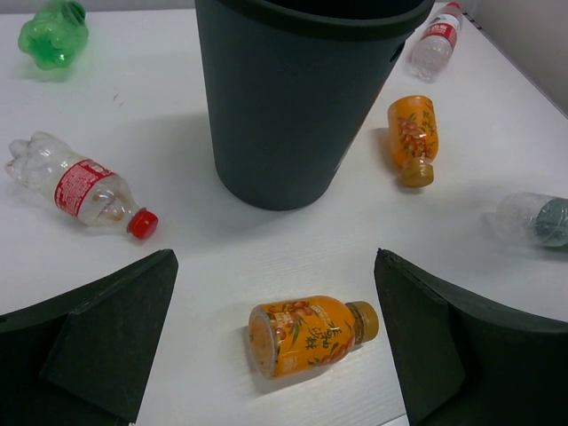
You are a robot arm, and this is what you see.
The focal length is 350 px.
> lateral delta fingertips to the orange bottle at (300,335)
Right by 0.018m
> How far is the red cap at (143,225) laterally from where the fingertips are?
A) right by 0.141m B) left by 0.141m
B
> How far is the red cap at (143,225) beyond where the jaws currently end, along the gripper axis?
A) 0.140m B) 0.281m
A
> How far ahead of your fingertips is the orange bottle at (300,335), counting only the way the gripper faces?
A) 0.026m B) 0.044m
A
